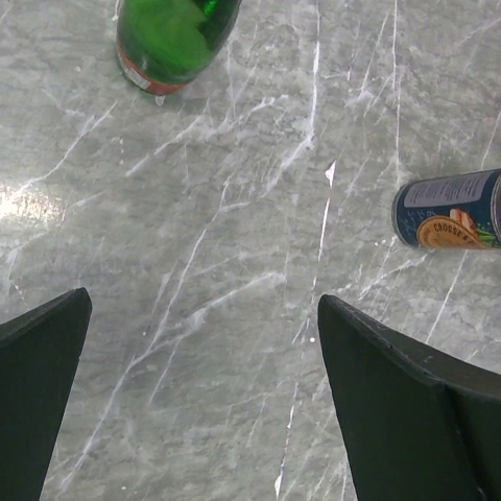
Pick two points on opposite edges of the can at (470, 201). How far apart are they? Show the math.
Actual size ~ 6.7 cm
Endpoints: (470, 173), (470, 248)
Size in pixels = 248 - 173 = 75 px
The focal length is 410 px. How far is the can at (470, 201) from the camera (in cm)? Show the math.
Depth = focal length * actual size / size in pixels = 410 * 6.7 / 75 = 36.6 cm
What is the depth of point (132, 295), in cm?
32.5
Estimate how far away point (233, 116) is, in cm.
35.4
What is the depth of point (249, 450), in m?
0.371
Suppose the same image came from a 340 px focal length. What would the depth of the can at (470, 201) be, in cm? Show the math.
Depth = focal length * actual size / size in pixels = 340 * 6.7 / 75 = 30.4 cm
